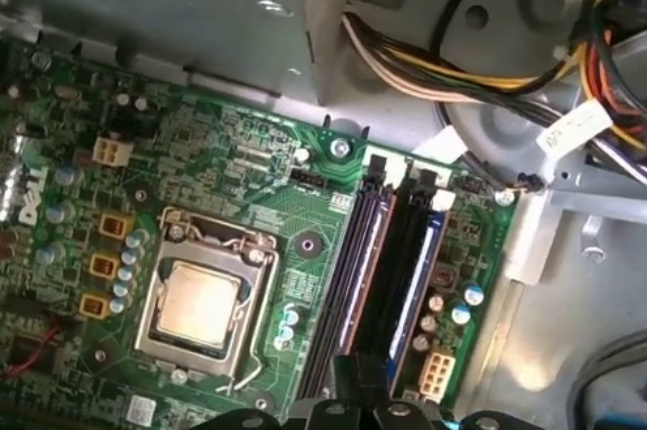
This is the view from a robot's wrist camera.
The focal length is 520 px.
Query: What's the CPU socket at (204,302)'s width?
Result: 5.1 centimeters or so.
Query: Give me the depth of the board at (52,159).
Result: The board at (52,159) sits about 22.2 centimeters away.
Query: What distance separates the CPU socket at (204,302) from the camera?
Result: 22.1 centimeters, roughly.
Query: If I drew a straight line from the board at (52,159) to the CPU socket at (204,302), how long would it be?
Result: About 9.1 centimeters.
